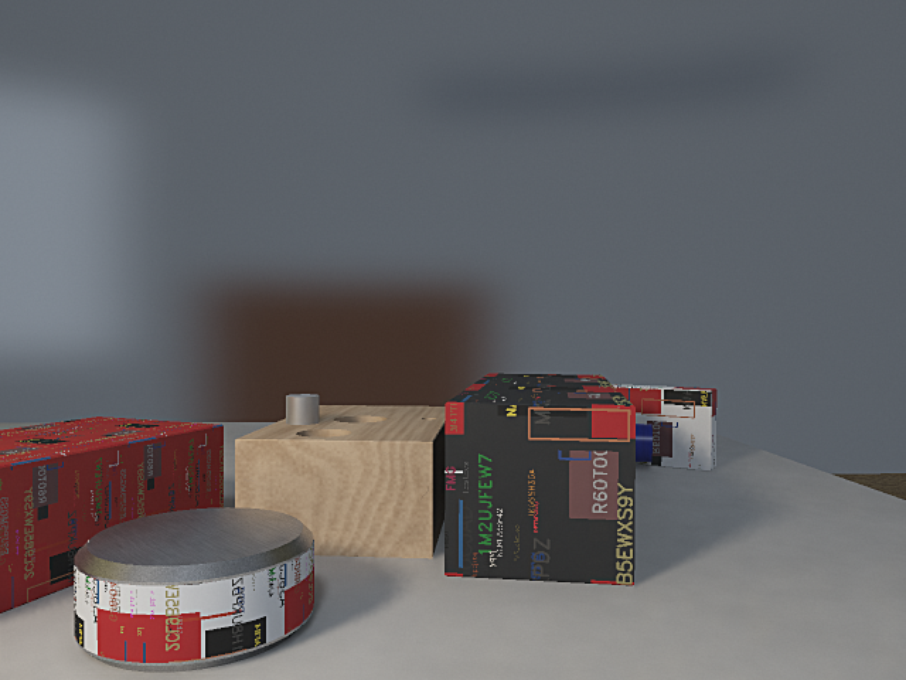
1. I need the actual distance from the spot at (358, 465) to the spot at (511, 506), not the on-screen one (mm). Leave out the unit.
81
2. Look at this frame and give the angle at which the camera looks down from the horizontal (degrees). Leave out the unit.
1
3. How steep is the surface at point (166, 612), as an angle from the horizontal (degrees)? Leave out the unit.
90
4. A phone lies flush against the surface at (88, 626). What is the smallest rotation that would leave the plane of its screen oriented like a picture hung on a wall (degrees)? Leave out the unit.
0
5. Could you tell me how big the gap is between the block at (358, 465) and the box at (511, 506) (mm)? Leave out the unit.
10
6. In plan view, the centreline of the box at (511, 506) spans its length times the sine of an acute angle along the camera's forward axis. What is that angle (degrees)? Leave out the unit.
82
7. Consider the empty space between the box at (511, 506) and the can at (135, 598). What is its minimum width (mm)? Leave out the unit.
64
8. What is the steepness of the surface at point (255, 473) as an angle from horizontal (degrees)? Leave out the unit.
90
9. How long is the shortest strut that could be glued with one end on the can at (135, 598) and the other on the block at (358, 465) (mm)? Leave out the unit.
42
